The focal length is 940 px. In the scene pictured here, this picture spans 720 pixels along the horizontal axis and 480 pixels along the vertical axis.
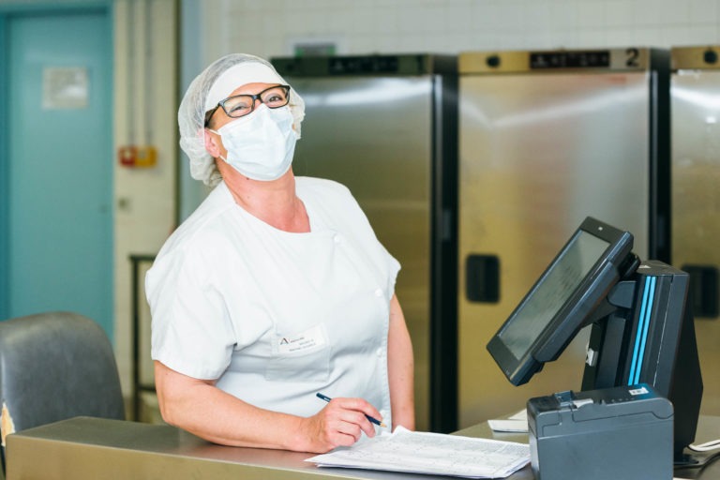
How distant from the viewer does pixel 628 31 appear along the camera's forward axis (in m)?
3.92

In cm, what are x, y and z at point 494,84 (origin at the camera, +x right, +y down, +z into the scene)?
(52, -60, 365)

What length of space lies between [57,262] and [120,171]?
2.12 ft

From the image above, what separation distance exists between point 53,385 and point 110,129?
8.89 ft

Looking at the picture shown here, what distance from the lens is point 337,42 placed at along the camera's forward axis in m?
4.30

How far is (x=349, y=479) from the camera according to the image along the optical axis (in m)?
1.39

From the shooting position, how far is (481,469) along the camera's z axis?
1409 mm

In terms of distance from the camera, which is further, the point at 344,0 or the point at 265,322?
the point at 344,0

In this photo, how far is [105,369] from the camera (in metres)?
2.34

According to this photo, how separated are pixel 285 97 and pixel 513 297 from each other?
75.5 inches

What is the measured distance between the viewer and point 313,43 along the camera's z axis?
434 centimetres

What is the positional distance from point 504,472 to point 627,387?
23cm

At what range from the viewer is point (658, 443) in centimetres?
134

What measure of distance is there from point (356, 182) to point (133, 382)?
163cm

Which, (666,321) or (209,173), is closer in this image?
(666,321)

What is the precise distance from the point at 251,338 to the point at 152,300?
0.69 feet

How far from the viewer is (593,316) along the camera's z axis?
148cm

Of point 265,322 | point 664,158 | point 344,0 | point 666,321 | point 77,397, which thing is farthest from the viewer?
point 344,0

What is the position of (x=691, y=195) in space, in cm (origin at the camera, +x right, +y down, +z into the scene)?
(122, -16, 345)

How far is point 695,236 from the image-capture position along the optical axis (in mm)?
3457

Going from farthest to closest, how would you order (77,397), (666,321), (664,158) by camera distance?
(664,158), (77,397), (666,321)

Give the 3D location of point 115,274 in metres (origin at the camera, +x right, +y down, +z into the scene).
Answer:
(-1.23, 0.17, 4.71)

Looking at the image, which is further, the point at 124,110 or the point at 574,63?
the point at 124,110
